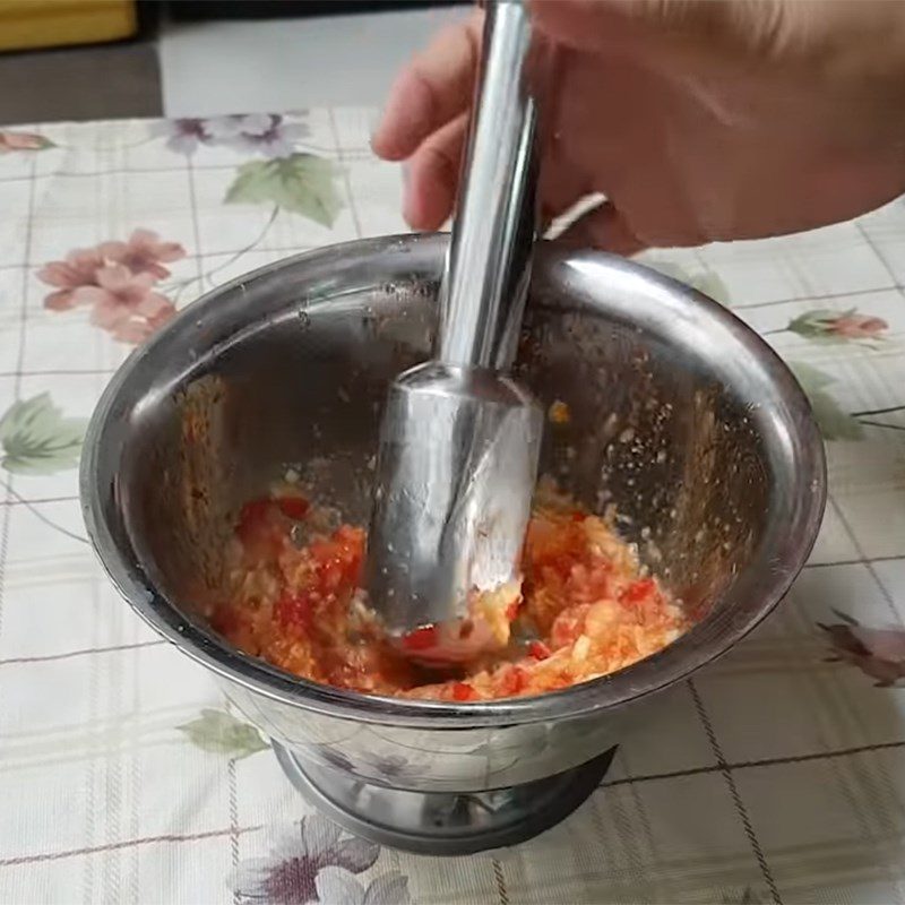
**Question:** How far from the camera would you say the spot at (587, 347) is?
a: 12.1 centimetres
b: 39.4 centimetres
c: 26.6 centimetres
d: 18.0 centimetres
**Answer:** b

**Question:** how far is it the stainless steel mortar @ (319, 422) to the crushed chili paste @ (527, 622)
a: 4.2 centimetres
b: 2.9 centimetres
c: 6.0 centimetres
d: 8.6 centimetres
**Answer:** c

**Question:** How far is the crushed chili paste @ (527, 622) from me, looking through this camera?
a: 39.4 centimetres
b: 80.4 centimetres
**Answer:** a

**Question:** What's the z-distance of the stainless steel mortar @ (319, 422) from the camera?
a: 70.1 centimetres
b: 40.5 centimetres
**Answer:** b

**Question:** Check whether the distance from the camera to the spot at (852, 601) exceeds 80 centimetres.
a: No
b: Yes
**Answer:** a

